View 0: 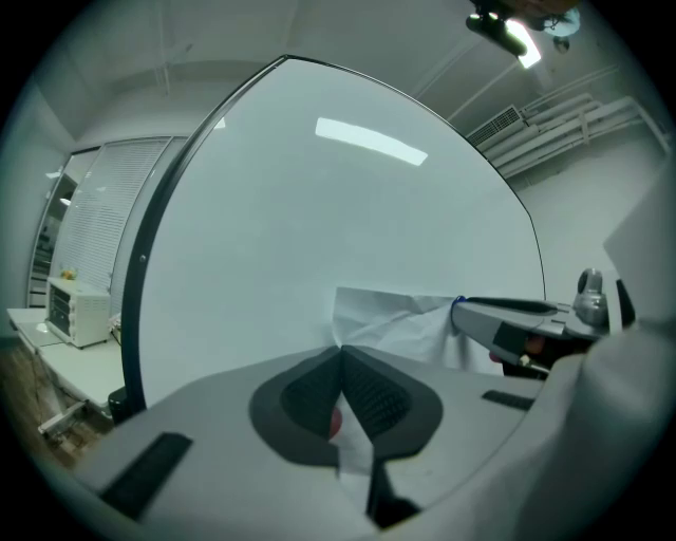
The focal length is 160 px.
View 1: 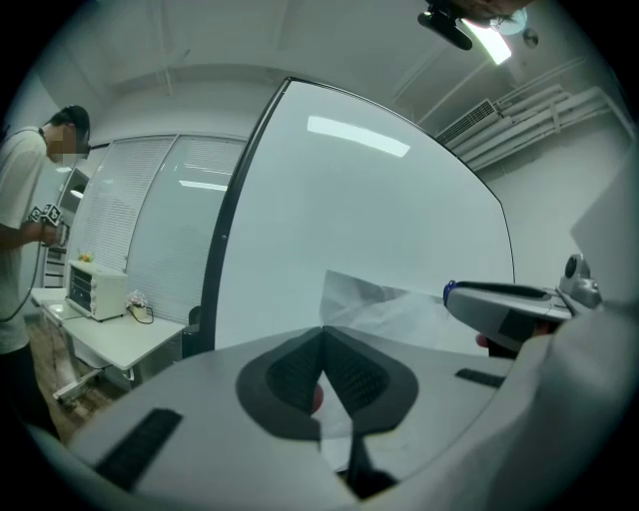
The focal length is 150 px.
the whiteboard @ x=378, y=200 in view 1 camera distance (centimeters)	21.1
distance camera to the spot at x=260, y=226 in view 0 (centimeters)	11.1
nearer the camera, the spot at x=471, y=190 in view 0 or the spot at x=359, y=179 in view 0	spot at x=359, y=179 in view 0
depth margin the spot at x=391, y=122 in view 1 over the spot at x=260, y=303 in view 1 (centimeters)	12.1
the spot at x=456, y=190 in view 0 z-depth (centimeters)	19.5
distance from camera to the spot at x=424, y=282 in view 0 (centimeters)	14.1
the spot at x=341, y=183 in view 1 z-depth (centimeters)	20.0
